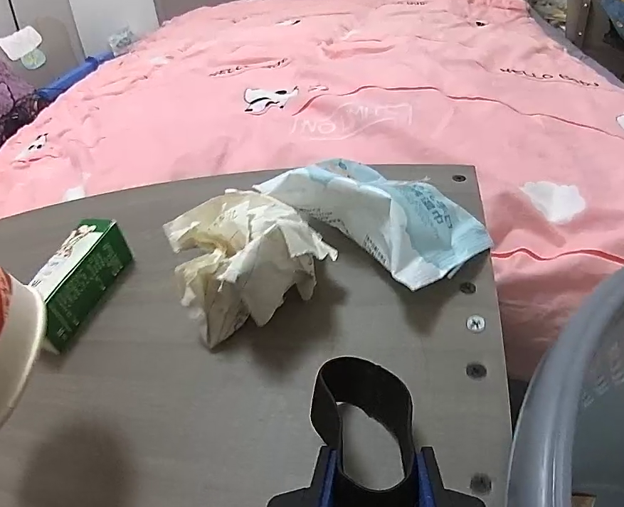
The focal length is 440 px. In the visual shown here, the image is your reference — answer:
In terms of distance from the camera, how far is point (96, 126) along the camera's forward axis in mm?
728

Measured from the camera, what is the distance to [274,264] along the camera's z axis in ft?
0.560

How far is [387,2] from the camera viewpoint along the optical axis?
1.422m

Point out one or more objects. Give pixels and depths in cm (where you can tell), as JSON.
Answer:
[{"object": "green carton", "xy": [85, 280], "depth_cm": 22.4}, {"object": "light-blue wrapper", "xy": [398, 216], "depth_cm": 18.4}, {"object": "black elastic band", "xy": [366, 444]}, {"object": "crumpled paper wad", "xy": [245, 262], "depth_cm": 16.3}]

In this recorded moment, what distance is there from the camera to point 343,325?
190 mm

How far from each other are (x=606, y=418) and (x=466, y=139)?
30.5 centimetres

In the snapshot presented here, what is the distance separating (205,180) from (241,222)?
12.8 centimetres

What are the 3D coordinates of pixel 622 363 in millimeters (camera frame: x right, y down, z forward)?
(158, 49, 178)

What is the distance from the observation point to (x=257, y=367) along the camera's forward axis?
18.1cm

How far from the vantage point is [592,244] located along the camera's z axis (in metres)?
0.328

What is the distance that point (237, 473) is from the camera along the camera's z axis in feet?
0.477

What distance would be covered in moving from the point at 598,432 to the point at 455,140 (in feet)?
1.012

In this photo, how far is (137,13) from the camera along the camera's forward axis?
2176mm

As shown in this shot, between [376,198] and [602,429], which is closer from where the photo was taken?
[376,198]

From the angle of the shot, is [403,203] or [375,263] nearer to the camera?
[403,203]

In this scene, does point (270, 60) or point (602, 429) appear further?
point (270, 60)

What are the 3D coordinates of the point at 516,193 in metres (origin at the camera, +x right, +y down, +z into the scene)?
(0.183, -0.062, 0.368)
